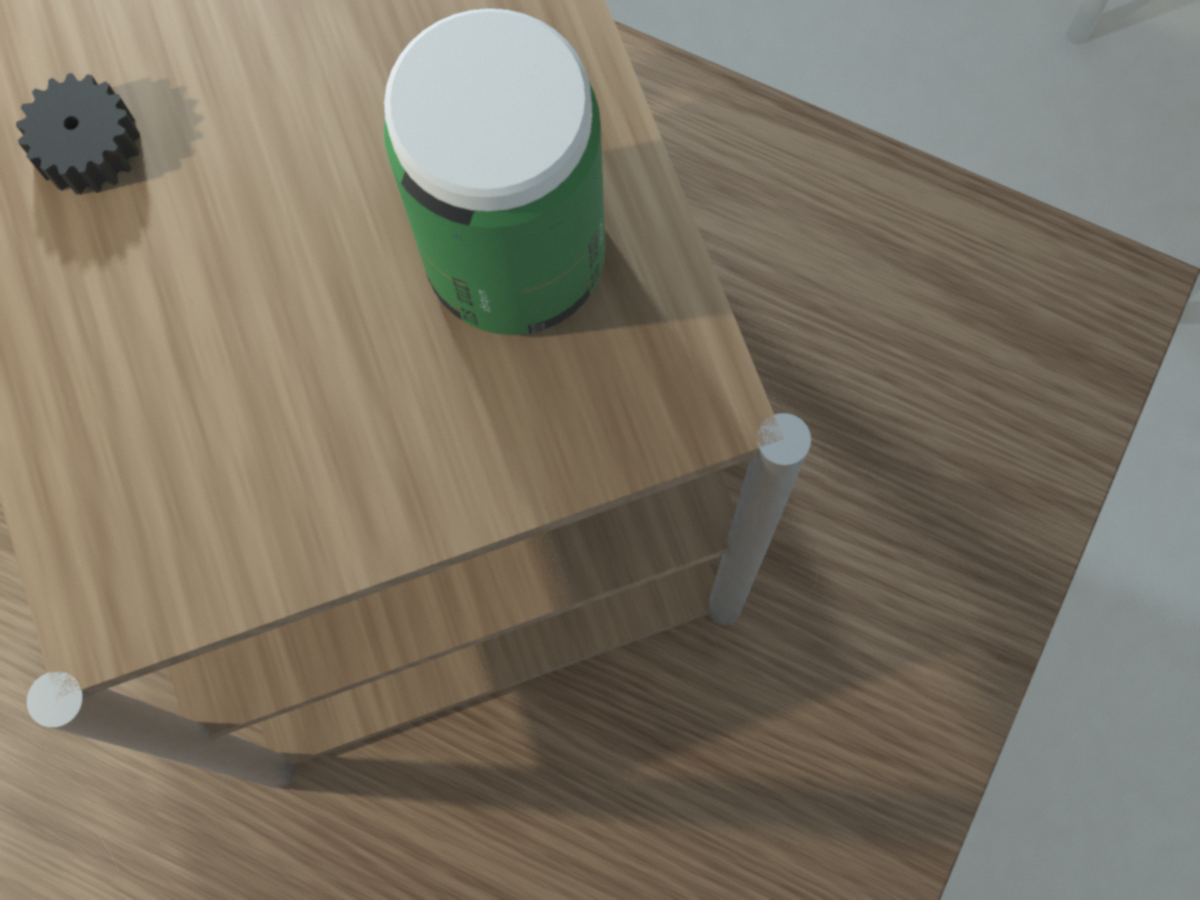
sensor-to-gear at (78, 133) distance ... 648mm
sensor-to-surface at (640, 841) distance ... 987mm
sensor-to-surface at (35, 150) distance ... 646mm
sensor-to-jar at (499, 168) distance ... 517mm
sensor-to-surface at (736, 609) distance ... 966mm
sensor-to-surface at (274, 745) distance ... 992mm
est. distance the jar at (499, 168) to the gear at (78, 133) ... 223mm
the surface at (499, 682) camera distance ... 999mm
